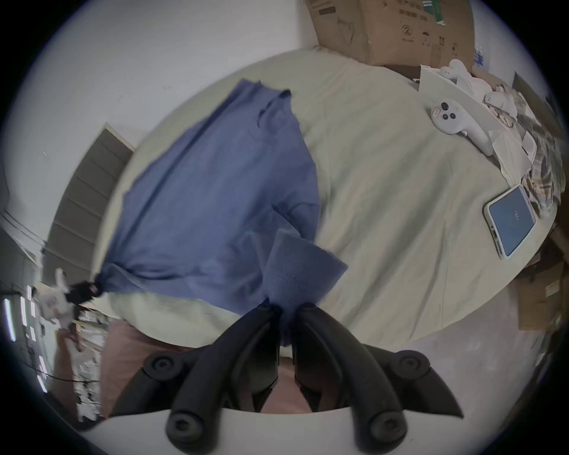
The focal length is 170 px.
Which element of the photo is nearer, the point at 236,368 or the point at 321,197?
the point at 236,368

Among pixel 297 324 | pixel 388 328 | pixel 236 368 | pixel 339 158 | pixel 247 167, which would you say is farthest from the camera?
pixel 247 167

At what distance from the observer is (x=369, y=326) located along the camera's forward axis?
126 mm

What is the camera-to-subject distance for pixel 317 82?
0.996 feet

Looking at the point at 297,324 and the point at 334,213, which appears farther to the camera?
the point at 334,213

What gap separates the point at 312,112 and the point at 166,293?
0.401 meters

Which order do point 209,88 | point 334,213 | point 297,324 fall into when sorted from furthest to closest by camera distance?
point 209,88 > point 334,213 > point 297,324

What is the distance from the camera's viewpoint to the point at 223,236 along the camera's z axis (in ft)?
0.698

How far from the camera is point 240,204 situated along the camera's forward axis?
0.218 meters

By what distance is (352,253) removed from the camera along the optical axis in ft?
0.510

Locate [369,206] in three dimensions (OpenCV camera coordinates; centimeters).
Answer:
(9.1, -2.3, 16.5)

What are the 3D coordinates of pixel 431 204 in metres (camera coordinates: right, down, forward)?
(0.165, -0.026, 0.140)

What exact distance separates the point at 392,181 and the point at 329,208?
0.085 meters

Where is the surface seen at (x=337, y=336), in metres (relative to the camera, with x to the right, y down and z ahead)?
(0.023, 0.047, 0.061)

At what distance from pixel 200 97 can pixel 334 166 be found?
2.907 ft

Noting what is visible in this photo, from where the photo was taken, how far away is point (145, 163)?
494 mm

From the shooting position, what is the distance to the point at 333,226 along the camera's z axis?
0.171 metres

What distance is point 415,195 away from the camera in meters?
0.150

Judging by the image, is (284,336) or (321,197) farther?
(321,197)

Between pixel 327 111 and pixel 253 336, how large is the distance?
32.1cm

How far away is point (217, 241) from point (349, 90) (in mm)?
382

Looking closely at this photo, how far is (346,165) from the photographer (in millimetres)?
191

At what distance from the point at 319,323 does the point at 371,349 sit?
0.091 ft
